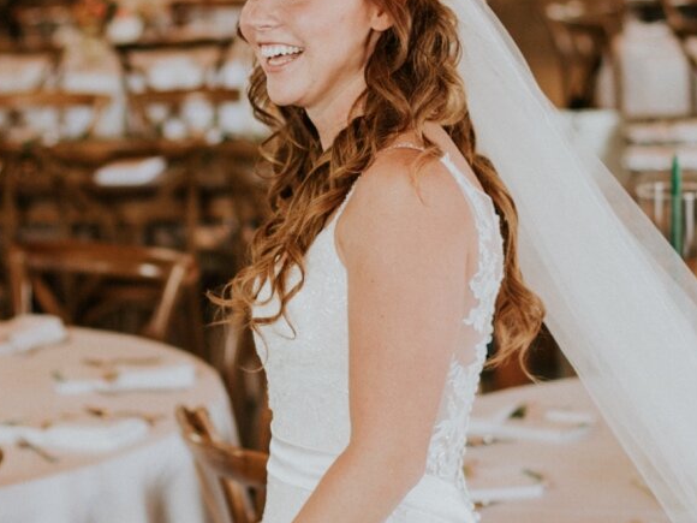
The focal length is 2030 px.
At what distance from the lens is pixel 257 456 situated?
2.68 m

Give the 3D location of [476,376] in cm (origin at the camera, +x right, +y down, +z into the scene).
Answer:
(13, 12, 207)

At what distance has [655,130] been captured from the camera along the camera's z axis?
23.2 ft

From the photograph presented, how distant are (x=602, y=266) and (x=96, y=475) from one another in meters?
1.24

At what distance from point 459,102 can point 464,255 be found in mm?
182

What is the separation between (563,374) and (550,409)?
2.26m

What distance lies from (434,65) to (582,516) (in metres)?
1.14

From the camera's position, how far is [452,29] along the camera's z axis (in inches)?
79.4

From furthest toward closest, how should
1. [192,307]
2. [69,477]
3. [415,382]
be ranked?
[192,307]
[69,477]
[415,382]

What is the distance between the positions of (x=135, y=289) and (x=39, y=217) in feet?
5.10

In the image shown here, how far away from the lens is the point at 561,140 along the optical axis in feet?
7.37

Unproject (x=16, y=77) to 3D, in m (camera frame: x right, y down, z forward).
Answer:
(-1.35, -0.75, 8.24)

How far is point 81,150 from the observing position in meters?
6.13

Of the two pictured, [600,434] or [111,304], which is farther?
[111,304]

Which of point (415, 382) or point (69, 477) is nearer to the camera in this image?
point (415, 382)

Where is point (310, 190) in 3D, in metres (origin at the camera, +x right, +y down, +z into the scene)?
(-0.04, -0.07, 2.01)

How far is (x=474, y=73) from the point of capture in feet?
7.32

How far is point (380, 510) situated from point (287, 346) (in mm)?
201

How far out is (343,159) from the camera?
1.96m

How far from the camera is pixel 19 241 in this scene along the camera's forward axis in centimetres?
454

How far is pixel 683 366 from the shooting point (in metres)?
2.32

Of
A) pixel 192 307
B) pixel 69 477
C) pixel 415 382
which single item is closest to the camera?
pixel 415 382

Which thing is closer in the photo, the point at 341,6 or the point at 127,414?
the point at 341,6
